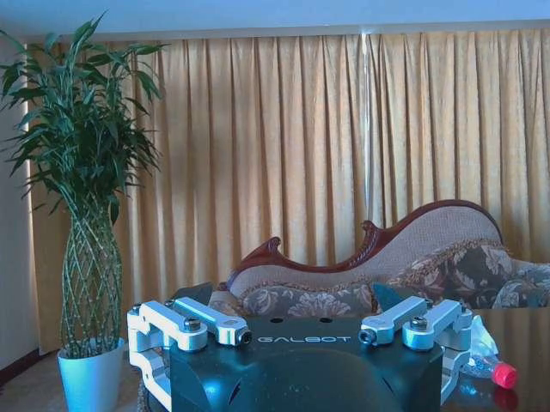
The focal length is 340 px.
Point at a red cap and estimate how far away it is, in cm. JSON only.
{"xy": [504, 373], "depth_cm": 48.7}
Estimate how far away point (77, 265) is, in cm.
179.0
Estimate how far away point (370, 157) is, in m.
2.518
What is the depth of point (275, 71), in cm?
251.5
